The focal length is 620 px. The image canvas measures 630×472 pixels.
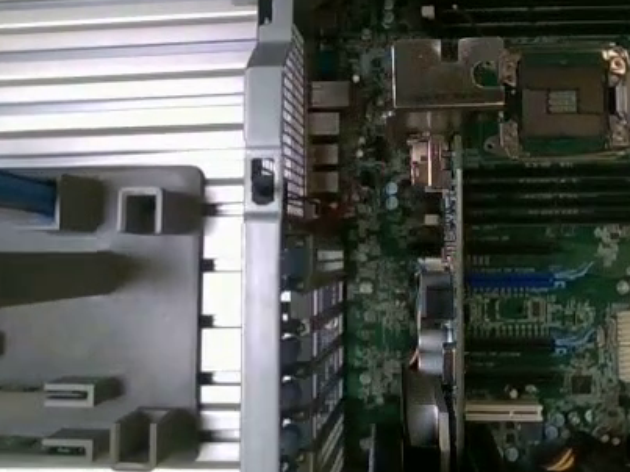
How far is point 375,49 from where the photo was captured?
0.410 metres

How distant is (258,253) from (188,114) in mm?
227

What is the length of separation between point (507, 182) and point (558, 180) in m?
0.033

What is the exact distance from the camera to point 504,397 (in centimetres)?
38.6

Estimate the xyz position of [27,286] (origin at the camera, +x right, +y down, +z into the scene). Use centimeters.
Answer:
(-15.6, 2.7, 35.5)

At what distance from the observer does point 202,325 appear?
44.9 centimetres

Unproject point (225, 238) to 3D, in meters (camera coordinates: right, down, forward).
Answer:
(-0.062, 0.001, 0.448)

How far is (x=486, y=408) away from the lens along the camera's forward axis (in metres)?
0.378

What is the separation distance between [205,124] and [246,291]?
0.732ft

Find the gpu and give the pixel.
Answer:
[430, 349]

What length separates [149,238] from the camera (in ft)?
1.488

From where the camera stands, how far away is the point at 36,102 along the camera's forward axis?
48.1 cm

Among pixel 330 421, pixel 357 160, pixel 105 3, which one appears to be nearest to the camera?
pixel 330 421

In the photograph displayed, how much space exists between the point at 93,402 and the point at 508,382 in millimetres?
273

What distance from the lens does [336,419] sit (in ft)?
1.239

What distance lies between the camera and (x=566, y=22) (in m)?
0.384

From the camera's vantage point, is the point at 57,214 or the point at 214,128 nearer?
the point at 57,214

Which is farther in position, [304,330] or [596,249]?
[596,249]
